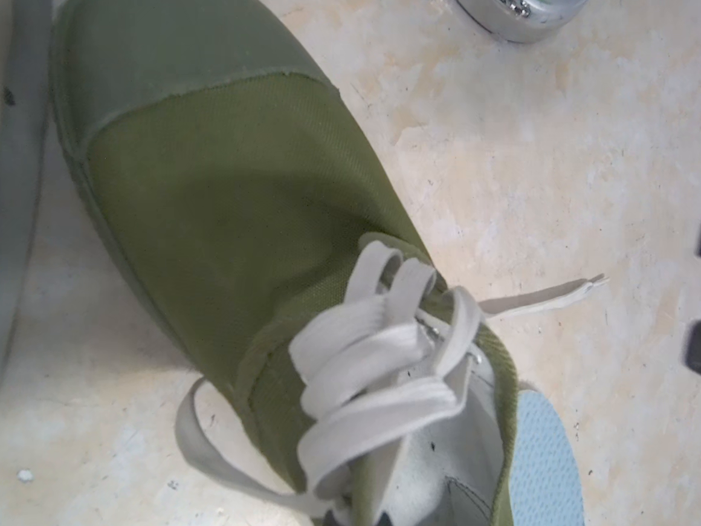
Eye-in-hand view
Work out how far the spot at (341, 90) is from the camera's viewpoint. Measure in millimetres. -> Its depth is about 190 mm.
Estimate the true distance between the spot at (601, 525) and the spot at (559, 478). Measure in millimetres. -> Close to 71 mm.
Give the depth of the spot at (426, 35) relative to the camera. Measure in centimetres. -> 21.7 cm or so.
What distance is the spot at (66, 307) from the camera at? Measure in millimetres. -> Somewhere near 130 mm.
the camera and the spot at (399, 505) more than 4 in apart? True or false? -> true
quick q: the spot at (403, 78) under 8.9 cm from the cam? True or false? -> false
